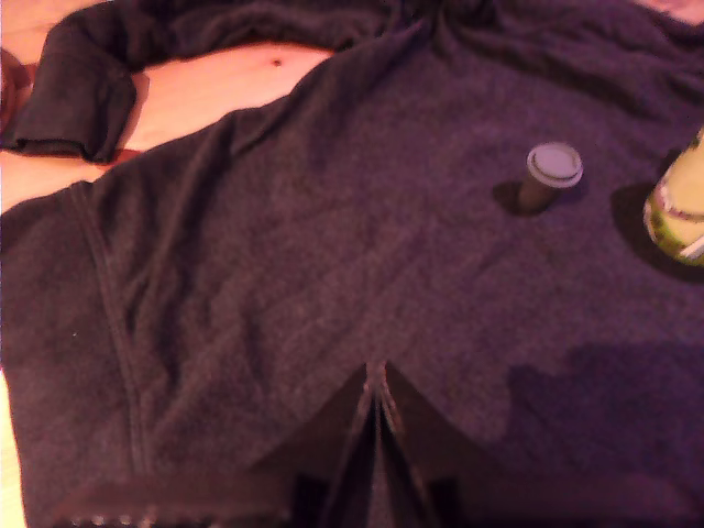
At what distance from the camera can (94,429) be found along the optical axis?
0.27 meters

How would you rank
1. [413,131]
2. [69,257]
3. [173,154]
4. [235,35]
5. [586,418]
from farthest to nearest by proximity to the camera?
[235,35] → [413,131] → [173,154] → [69,257] → [586,418]

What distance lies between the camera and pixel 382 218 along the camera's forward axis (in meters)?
0.35

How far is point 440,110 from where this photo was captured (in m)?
0.40

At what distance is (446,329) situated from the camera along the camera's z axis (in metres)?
0.31

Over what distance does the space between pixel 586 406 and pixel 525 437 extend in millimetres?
43

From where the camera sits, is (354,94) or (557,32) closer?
(354,94)

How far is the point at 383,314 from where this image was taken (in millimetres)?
311

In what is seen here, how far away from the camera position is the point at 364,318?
0.31 meters

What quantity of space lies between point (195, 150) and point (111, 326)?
0.457 feet

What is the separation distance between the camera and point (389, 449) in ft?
0.34

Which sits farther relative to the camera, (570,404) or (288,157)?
(288,157)

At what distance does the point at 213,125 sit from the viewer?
0.37 meters

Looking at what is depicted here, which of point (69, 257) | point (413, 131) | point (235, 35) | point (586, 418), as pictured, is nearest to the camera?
point (586, 418)

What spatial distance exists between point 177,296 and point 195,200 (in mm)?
71

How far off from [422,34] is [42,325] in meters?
0.36

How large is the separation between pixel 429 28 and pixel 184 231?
0.27 meters

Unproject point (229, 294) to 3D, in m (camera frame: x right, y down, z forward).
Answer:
(-0.079, 0.016, 0.312)

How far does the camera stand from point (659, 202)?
0.34 metres

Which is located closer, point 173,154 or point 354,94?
point 173,154

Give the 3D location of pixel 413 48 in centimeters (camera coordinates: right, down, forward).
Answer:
(4.9, -18.7, 42.4)

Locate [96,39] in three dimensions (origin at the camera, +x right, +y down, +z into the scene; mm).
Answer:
(-195, -173, 375)

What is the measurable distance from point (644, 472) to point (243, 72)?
0.40m
